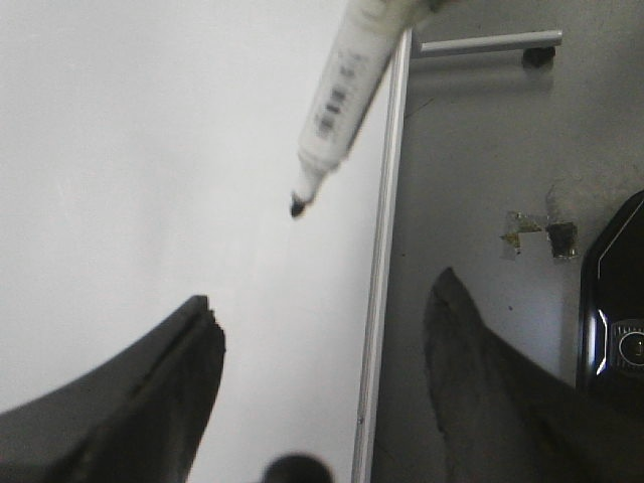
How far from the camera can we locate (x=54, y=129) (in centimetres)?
33.0

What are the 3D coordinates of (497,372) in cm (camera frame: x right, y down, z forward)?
(3.1, 2.7, 8.7)

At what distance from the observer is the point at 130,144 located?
32.8cm

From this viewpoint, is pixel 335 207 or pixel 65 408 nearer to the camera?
pixel 65 408

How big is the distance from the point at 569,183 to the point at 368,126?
705mm

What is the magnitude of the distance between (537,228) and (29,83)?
0.872 m

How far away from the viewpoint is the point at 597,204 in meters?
0.920

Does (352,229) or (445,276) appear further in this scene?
(352,229)

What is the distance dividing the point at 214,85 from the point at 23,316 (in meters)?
0.195

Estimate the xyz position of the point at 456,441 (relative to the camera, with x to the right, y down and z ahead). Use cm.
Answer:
(2.6, 4.3, 9.7)

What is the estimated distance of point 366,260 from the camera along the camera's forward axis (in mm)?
375

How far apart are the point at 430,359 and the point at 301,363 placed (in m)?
0.240

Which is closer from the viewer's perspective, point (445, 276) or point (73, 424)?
point (73, 424)

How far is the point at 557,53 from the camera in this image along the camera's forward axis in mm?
995

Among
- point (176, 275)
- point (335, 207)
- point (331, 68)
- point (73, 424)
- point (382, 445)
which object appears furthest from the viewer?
point (382, 445)

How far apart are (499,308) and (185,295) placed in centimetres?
76.5

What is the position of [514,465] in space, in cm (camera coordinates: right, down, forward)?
(3.0, 3.8, 7.8)

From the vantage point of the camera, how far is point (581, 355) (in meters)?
0.864

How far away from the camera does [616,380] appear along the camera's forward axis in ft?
2.505

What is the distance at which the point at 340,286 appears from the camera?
35.8 cm

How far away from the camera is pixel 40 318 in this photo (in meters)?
0.320

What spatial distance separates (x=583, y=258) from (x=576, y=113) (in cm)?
28.2

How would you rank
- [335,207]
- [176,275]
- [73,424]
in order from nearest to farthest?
[73,424] < [176,275] < [335,207]
